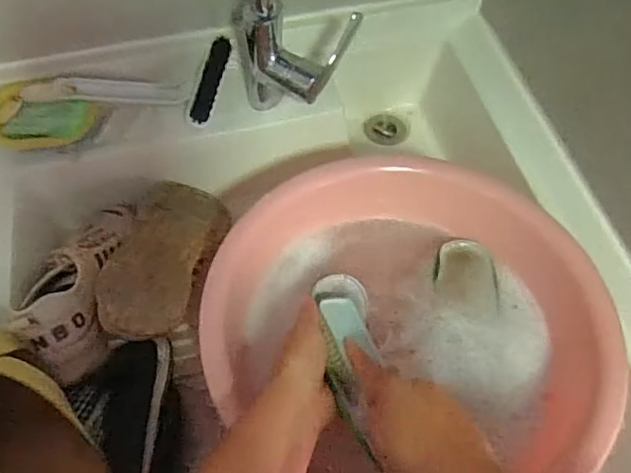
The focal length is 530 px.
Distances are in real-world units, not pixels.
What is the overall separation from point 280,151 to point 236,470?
0.43 metres

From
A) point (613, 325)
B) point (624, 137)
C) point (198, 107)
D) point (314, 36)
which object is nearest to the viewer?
point (613, 325)

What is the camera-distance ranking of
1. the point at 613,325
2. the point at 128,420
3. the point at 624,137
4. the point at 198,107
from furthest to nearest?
1. the point at 198,107
2. the point at 624,137
3. the point at 613,325
4. the point at 128,420

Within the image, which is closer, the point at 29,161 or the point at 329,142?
the point at 29,161

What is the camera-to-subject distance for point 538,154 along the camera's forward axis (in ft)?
2.06

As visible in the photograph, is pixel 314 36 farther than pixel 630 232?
Yes

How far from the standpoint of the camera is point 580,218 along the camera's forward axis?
1.930 feet

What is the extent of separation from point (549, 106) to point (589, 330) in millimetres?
271

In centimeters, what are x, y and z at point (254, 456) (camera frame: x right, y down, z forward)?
(-4.5, 16.1, 37.8)

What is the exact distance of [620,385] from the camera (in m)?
0.48

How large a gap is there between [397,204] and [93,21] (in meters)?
0.53

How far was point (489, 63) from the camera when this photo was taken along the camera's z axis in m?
0.70

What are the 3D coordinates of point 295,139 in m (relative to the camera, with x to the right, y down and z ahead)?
(-0.028, -0.126, 0.695)

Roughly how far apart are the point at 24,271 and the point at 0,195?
0.11 m

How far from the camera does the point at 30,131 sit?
608 millimetres

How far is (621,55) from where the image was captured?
562mm

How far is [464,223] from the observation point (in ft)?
2.10

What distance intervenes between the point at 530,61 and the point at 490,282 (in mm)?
266

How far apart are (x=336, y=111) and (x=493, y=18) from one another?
22.1 cm

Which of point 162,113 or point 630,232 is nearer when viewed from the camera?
point 630,232

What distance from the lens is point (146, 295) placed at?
49.2 cm

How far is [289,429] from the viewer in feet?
1.33

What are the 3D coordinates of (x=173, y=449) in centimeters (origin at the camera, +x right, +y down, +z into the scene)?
(-12.1, 18.2, 43.4)
